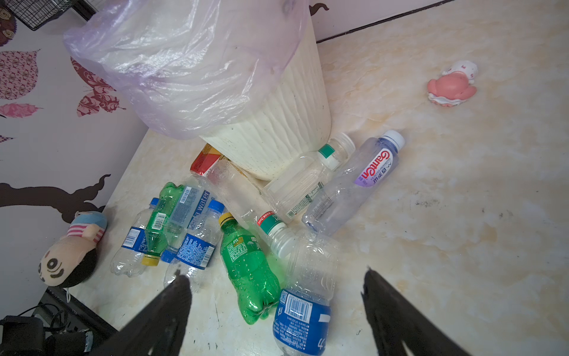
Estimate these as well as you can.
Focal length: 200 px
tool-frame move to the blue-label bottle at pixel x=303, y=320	right 28 millimeters, then down 151 millimeters, then forward 68 millimeters
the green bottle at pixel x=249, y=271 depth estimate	282 millimeters
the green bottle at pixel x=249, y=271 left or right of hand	left
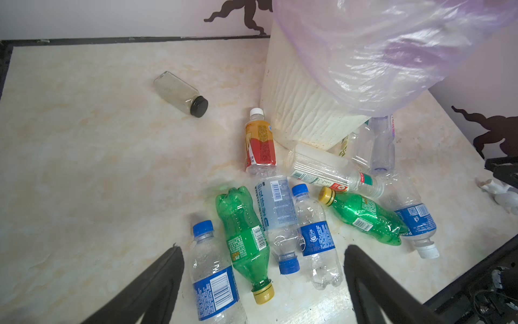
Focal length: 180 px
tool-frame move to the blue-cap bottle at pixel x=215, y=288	left 60 millimeters, then down 162 millimeters, then forward 74 millimeters
